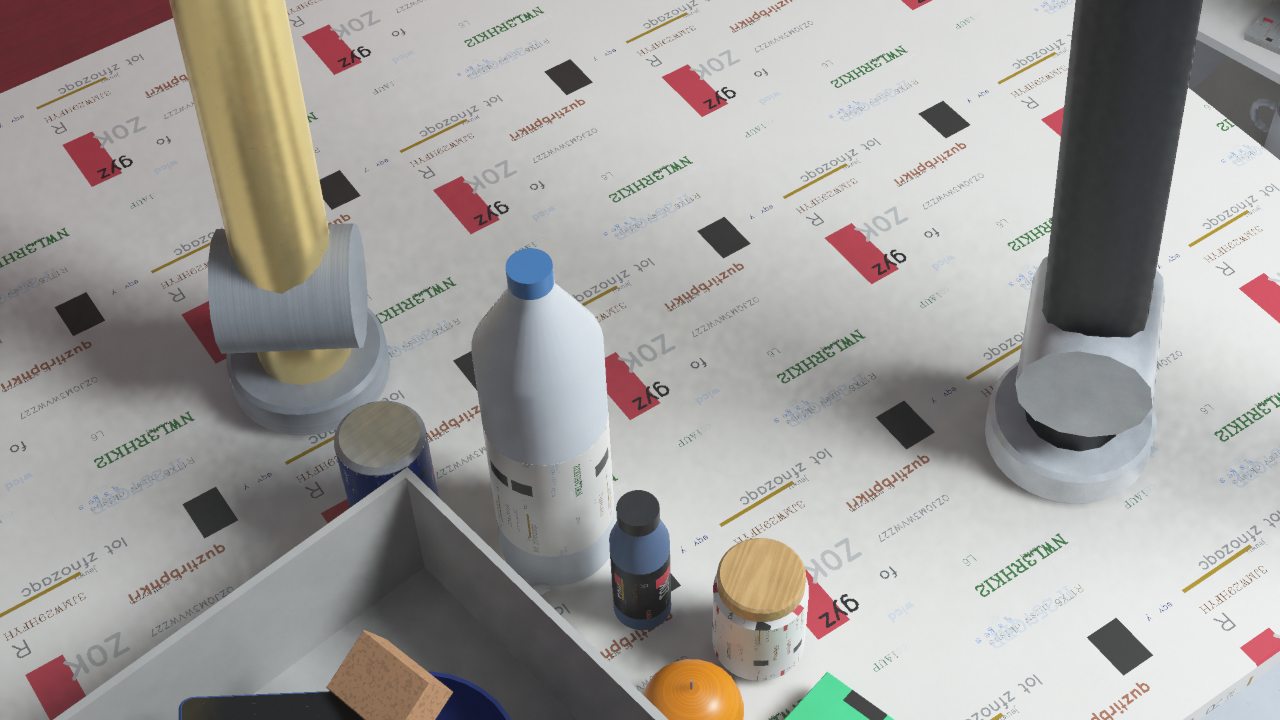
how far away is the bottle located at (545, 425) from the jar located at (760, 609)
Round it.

approximately 0.2 meters

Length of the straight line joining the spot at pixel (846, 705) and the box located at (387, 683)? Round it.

approximately 0.3 meters

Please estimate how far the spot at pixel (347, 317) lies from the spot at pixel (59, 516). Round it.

approximately 0.3 meters

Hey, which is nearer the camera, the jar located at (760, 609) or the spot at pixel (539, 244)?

the jar located at (760, 609)

